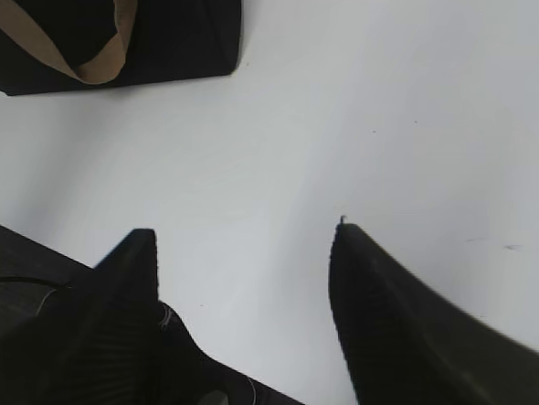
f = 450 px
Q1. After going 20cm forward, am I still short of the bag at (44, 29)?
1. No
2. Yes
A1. 2

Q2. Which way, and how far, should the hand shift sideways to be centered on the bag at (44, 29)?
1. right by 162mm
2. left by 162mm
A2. 2

